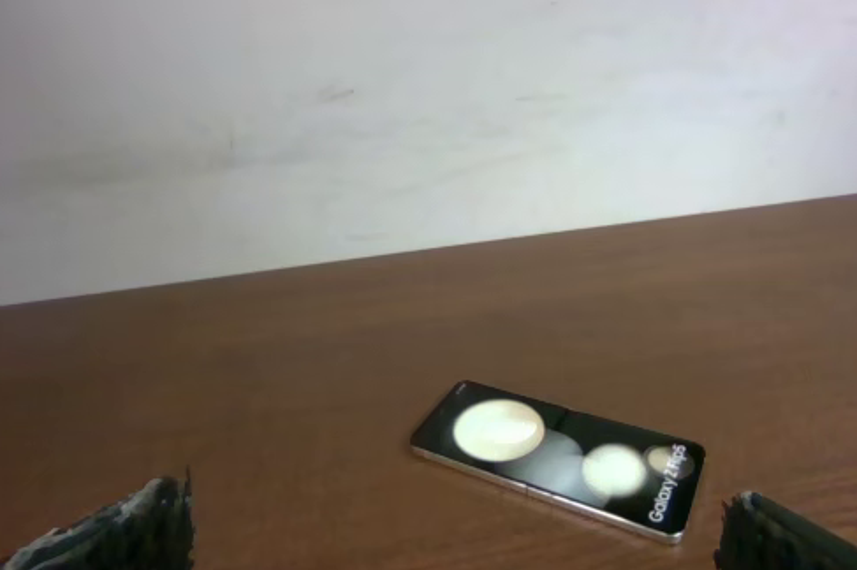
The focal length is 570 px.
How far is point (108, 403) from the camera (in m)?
0.434
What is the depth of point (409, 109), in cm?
55.4
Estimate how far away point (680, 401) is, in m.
0.373
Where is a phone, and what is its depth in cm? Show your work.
Position in the image: (600, 467)
Endpoints: (433, 410), (694, 497)
Span in pixels = √((694 − 433)² + (497 − 410)²) = 275 px
Physical span ≈ 16.6 cm
Distance = focal length × physical span / span in pixels = 570 × 16.6 / 275 = 34.4 cm
